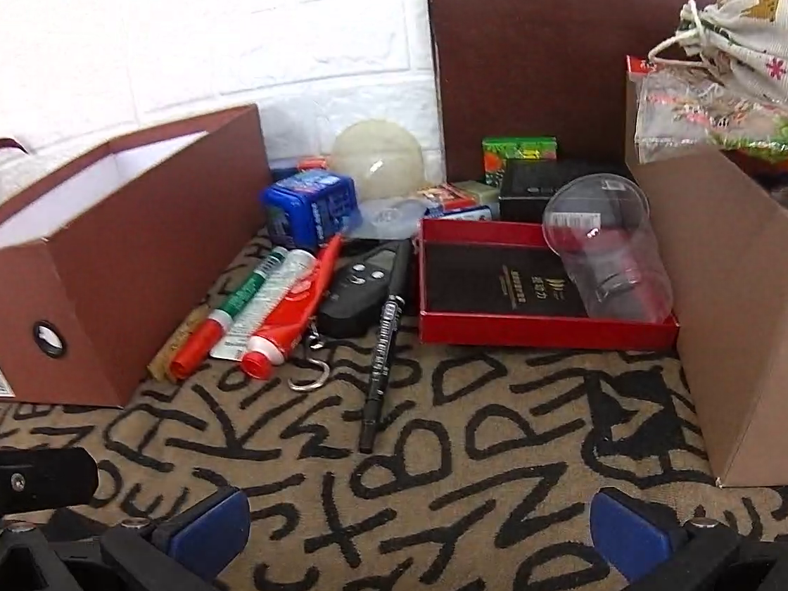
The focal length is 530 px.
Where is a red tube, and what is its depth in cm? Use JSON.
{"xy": [290, 322], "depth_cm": 28.3}
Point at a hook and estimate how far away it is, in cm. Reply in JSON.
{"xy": [355, 300], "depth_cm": 29.4}
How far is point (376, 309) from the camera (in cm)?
29.8
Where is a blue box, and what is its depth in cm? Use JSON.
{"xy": [310, 204], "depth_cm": 35.7}
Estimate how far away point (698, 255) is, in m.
0.22
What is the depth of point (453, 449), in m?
0.23
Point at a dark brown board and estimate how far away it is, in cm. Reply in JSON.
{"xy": [549, 27], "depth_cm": 34.7}
